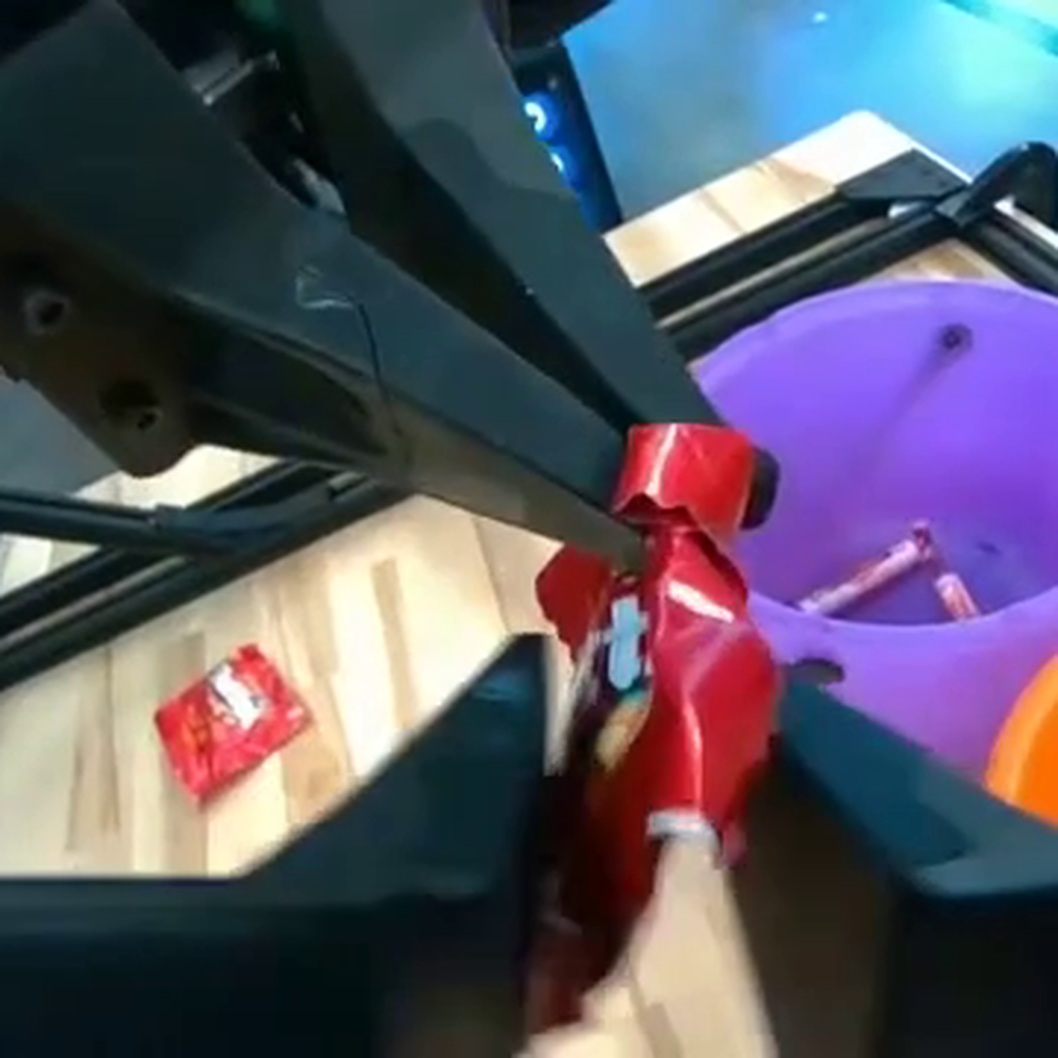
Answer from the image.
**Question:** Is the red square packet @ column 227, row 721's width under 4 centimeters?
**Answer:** no

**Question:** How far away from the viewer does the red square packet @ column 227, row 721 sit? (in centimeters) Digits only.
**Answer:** 53.8

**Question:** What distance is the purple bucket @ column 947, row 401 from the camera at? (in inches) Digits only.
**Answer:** 16.2

